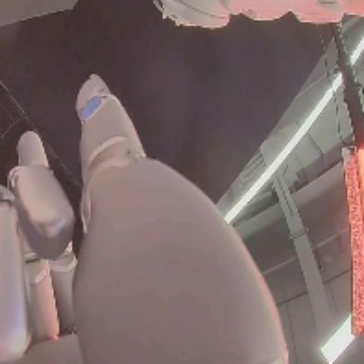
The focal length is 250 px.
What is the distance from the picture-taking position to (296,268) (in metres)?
2.761

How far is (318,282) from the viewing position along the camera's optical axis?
7.128ft

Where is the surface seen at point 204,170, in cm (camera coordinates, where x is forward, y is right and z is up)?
(139.9, 12.3, 4.8)

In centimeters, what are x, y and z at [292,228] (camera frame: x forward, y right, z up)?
(264.6, 121.6, -38.4)

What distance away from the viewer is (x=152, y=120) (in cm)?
116.8

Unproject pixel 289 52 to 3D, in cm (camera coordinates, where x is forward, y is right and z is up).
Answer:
(140.9, 67.2, 60.0)

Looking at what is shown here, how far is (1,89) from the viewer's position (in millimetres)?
709

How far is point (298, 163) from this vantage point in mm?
3234

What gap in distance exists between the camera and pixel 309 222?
289.3cm

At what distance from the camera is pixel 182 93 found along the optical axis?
3.920 ft

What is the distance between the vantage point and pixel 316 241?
8.858 ft

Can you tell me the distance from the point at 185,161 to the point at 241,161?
1.192 feet

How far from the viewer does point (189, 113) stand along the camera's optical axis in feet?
4.098
